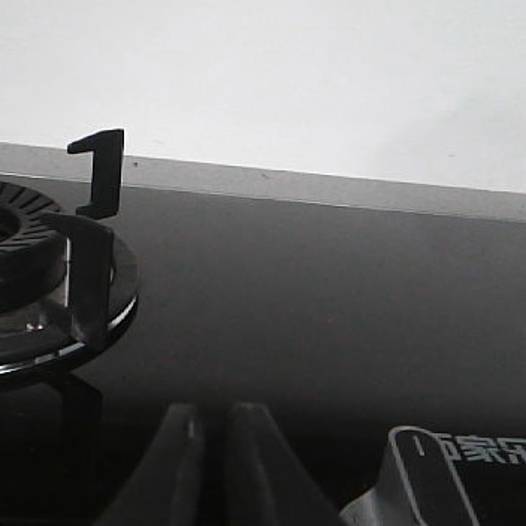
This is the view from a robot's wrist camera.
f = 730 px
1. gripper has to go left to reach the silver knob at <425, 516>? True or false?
false
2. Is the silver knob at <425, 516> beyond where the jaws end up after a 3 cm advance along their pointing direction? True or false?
true
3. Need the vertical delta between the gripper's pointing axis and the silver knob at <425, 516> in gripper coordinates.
Go 5.0 cm down.
